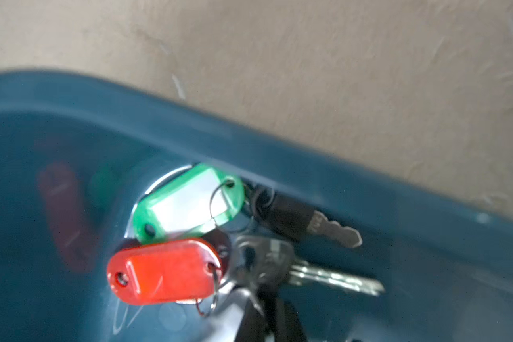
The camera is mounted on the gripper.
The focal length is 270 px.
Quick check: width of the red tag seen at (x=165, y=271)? Roughly 0.022 m
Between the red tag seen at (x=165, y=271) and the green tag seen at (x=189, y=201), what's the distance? Roughly 0.027 m
